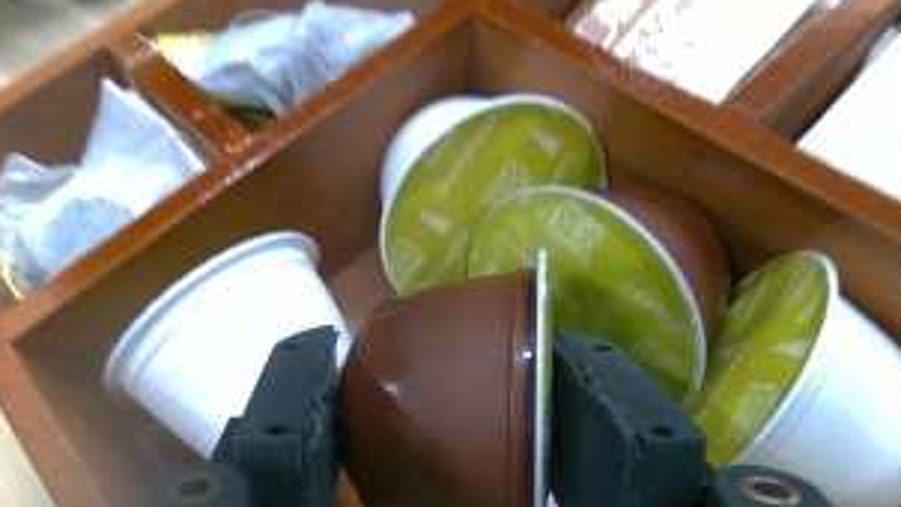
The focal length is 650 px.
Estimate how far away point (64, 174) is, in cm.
16.5
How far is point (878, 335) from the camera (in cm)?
10.2
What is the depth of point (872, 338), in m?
0.100
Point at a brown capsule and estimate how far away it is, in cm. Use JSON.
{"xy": [446, 413], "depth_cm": 8.6}
